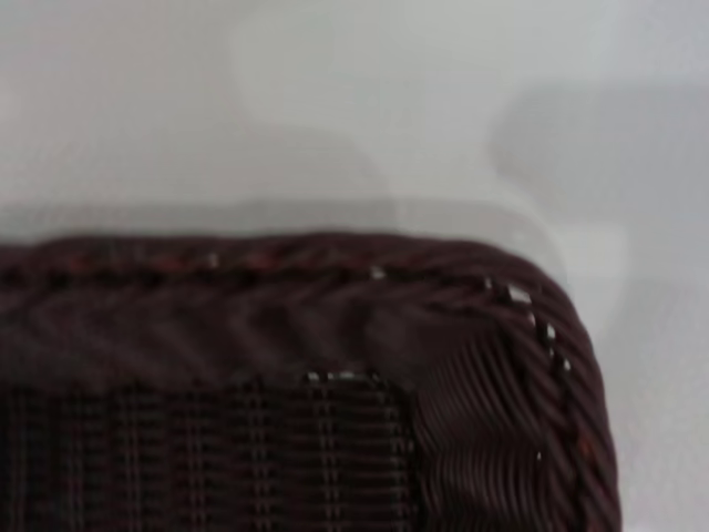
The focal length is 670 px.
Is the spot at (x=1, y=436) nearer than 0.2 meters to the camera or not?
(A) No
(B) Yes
A
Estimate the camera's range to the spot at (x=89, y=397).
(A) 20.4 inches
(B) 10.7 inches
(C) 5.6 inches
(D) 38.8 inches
B
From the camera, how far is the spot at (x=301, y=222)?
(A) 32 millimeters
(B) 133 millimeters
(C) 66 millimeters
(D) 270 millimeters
D
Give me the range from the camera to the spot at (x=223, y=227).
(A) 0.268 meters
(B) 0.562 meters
A
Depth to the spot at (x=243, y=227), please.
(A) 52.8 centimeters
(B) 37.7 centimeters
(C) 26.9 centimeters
C
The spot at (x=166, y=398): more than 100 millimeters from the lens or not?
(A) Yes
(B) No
A
